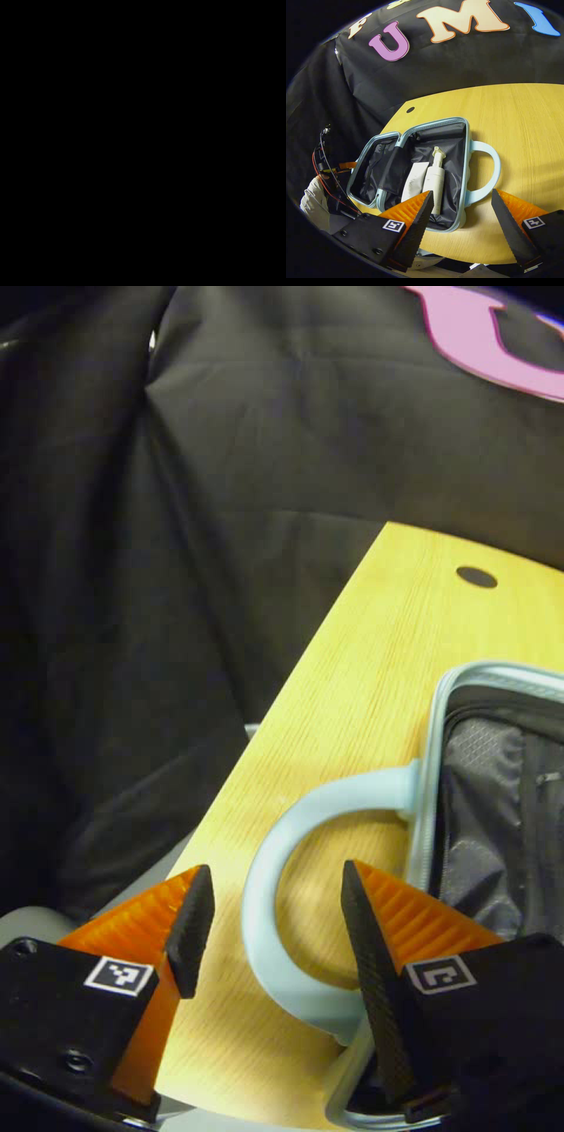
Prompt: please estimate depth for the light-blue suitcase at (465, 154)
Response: 24.0 centimeters

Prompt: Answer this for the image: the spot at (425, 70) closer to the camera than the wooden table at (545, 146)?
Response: No

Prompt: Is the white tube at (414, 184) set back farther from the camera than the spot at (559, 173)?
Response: Yes

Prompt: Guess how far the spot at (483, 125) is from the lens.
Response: 37.7 centimeters

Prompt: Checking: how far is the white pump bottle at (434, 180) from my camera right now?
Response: 28.5 centimeters

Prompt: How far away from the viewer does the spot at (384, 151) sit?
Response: 46.4 centimeters

